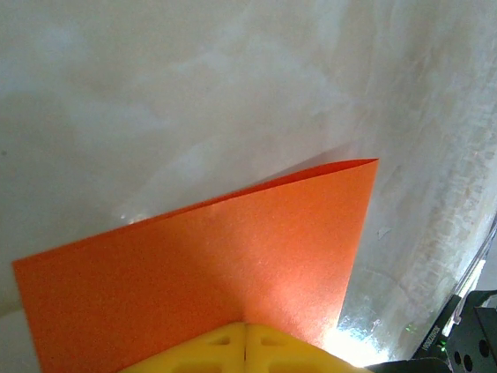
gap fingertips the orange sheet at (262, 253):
1.0 in
